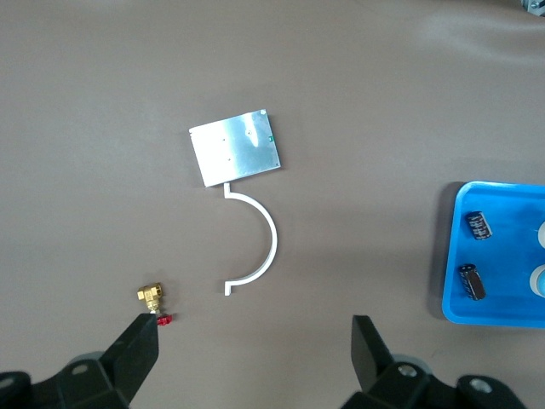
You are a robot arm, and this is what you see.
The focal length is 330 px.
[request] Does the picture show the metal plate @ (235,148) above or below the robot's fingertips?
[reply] In the picture, the metal plate @ (235,148) is above the robot's fingertips.
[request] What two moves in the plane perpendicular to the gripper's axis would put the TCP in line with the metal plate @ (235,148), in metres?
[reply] Move 0.056 m to the left and 0.126 m up.
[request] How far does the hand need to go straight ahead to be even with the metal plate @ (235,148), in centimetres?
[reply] I'd say 39.3 cm.
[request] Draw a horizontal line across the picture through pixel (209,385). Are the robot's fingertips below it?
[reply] No.
